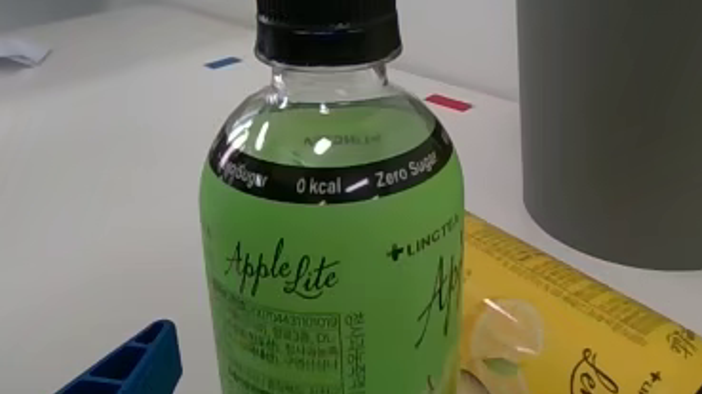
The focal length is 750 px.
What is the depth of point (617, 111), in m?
0.389
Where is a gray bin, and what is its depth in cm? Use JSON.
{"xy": [674, 42], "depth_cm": 36.3}
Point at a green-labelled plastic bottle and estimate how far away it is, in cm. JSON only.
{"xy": [333, 227], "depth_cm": 15.3}
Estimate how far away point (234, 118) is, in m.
0.170
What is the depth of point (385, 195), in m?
0.156
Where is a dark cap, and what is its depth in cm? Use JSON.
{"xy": [303, 4], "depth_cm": 15.0}
